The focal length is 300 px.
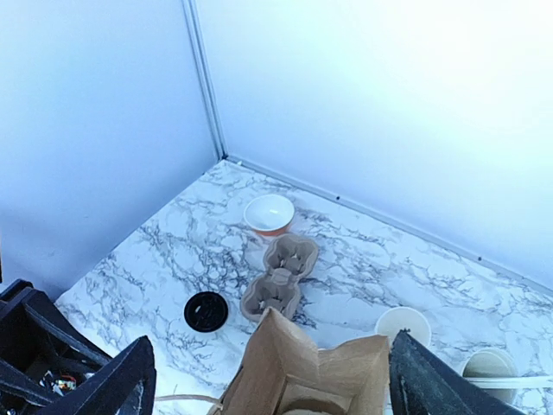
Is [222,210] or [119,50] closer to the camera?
[119,50]

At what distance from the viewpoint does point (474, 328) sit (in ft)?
1.527

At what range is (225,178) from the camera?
897 mm

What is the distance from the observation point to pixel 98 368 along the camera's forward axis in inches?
6.20

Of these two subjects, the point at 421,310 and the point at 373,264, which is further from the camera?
the point at 373,264

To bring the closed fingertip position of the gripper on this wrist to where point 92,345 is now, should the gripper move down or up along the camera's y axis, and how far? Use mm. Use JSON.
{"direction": "down", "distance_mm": 38}

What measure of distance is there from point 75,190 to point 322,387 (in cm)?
69.9

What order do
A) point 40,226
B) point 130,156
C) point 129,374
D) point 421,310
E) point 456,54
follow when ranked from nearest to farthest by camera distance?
point 129,374 < point 456,54 < point 421,310 < point 40,226 < point 130,156

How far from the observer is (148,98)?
0.724 m

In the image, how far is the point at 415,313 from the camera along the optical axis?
1.310 ft

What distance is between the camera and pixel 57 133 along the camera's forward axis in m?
0.555

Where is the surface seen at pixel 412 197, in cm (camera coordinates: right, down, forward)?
(33.5, -1.8, 64.5)

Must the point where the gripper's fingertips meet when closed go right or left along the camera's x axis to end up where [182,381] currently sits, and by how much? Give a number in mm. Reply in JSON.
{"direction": "left", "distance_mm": 162}

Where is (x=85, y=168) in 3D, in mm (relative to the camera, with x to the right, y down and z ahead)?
(-460, -93, 649)

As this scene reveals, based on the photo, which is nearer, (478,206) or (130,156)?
(478,206)

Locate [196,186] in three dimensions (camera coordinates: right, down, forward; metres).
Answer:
(-0.221, -0.058, 0.886)

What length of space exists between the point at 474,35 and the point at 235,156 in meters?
0.792

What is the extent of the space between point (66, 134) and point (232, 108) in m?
0.476

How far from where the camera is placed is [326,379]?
1.049 ft

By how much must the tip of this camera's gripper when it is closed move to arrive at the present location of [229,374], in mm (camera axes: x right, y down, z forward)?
(-74, 255, 386)

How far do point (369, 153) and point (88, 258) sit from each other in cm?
79.3

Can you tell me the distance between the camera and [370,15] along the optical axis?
45.5 centimetres

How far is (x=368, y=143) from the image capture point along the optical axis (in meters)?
0.640

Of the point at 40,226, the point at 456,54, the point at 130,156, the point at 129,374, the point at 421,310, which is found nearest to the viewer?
the point at 129,374

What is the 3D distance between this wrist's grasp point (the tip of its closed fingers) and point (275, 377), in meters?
0.326

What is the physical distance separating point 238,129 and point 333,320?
0.619 metres

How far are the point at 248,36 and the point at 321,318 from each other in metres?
0.663
